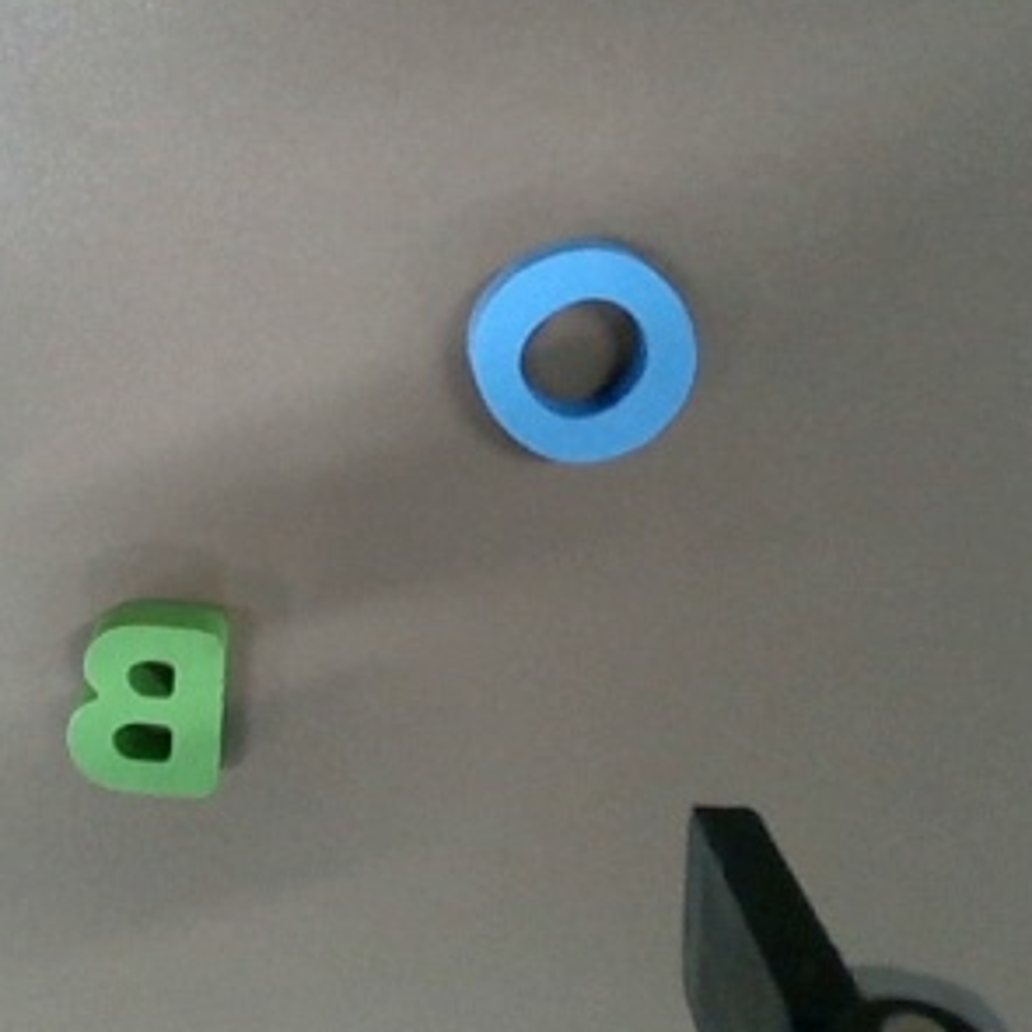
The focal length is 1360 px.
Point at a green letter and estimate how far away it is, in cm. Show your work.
Position in the image: (148, 718)
Edge pixels: (87, 694), (220, 701)
Apparent span = sqrt((220 - 87)^2 + (701 - 694)^2) = 133 px
Actual span: about 2.1 cm
Depth = focal length * actual span / apparent span = 1360 * 2.1 / 133 = 21.5 cm
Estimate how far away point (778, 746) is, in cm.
22.7
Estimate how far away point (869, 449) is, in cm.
21.1
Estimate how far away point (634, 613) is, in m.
0.220
